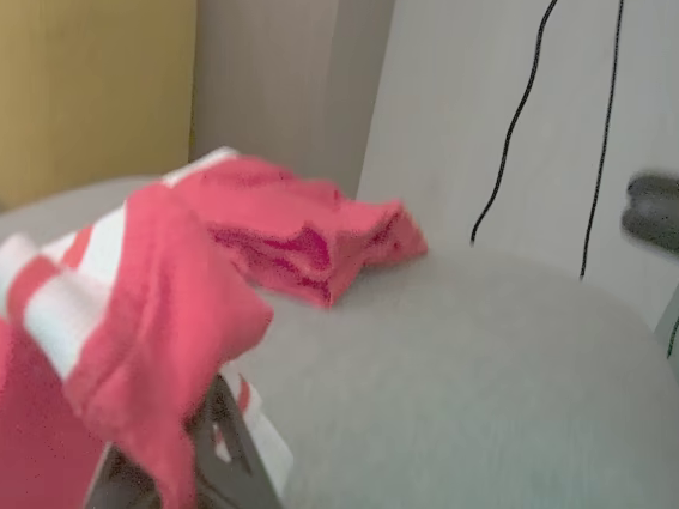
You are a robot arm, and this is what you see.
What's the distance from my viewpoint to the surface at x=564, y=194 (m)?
1.005

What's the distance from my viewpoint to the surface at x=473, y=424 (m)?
0.285

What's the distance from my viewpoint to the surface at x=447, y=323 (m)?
0.371

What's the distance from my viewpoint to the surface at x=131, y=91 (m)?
0.720

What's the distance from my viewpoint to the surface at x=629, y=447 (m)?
0.307

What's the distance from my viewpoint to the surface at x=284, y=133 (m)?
0.865

